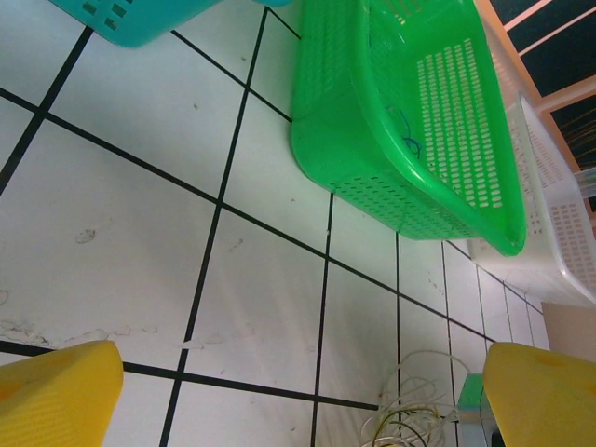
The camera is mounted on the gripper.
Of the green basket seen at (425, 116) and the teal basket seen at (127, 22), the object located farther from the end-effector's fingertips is the green basket.
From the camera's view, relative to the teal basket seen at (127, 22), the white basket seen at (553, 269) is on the right.
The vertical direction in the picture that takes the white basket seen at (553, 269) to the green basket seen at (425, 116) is up.
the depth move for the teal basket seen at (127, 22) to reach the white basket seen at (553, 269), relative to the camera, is farther
